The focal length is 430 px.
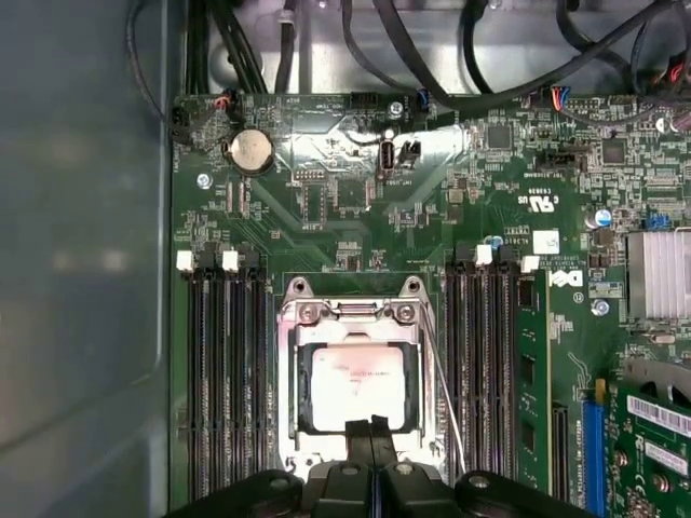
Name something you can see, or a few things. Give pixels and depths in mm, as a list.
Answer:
- cpu (358, 380): 199 mm
- metal-framed socket (351, 315): 203 mm
- green motherboard (325, 206): 211 mm

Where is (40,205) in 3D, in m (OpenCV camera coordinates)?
(-0.087, -0.017, 0.121)

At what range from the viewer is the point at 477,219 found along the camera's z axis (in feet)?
0.694

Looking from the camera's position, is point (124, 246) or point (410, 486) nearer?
point (410, 486)

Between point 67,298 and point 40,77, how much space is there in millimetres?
66

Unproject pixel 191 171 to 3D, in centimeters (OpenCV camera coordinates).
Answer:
(-7.5, -4.6, 21.1)

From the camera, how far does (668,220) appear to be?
21.3 centimetres

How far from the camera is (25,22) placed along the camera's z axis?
117 mm

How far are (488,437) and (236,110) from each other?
0.199 m

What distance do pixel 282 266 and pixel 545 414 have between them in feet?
0.440

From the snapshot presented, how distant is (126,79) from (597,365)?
0.250 meters

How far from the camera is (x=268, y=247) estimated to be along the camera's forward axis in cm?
21.0

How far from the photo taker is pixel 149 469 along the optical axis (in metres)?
0.196

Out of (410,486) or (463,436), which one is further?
(463,436)

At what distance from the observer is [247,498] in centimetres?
9.5

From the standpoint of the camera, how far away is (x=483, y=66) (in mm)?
228

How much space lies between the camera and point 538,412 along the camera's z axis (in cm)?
18.4

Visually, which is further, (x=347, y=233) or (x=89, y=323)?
(x=347, y=233)
